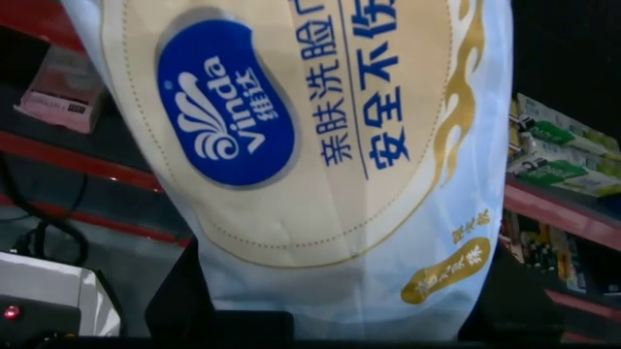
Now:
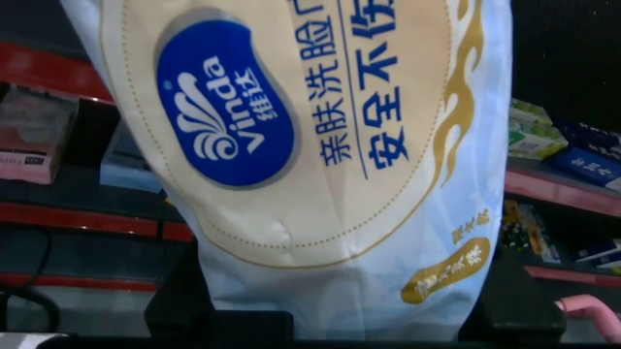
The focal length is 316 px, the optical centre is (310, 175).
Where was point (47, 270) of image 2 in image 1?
[81, 208]
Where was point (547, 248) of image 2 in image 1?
[575, 275]
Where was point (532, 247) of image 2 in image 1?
[558, 272]
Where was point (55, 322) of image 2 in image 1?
[84, 254]
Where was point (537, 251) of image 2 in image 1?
[562, 277]
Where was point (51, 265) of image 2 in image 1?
[85, 203]
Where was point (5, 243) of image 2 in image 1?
[47, 176]
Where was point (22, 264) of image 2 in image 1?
[60, 198]
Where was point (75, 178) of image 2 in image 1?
[112, 131]
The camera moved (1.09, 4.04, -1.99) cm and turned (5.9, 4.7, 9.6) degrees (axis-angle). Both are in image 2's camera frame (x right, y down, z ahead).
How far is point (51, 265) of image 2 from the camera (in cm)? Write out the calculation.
Same point in image 1: (85, 203)
Lens distortion: small
Without the rotation = (85, 203) rotated by (-5.9, -4.7, -9.6) degrees = (50, 282)
Parallax in y = 282 − 265 = 17 px
Pixels from centre = 282 − 175 = 107 px
Depth = (focal length × move down − pixels from centre × move ahead) / parallax = (316 × 4.04 − 107 × (-1.99)) / 17 = (1276.64 − (-212.93)) / 17 = 1489.57 / 17 = 87.6 cm
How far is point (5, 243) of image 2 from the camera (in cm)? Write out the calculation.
Same point in image 1: (47, 176)
Lens distortion: small
Without the rotation = (47, 176) rotated by (-5.9, -4.7, -9.6) degrees = (3, 260)
Parallax in y = 260 − 243 = 17 px
Pixels from centre = 260 − 175 = 85 px
Depth = (focal length × move down − pixels from centre × move ahead) / parallax = (316 × 4.04 − 85 × (-1.99)) / 17 = (1276.64 − (-169.15)) / 17 = 1445.79 / 17 = 85.0 cm
